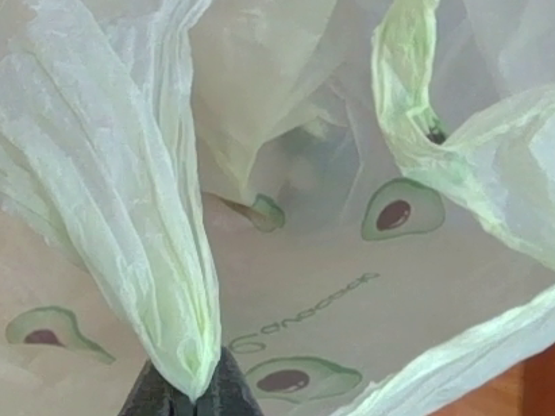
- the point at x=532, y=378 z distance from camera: 76.5cm.
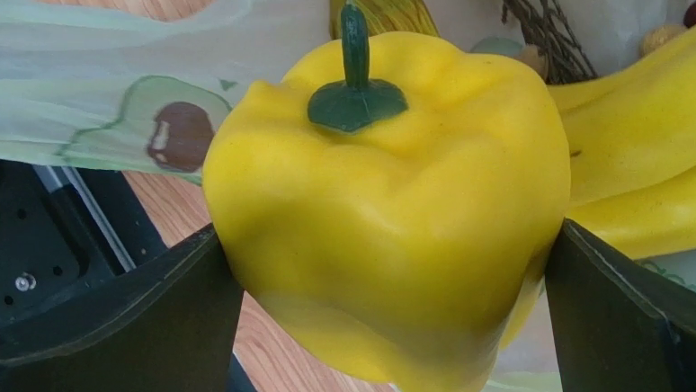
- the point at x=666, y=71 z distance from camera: 18.3cm.
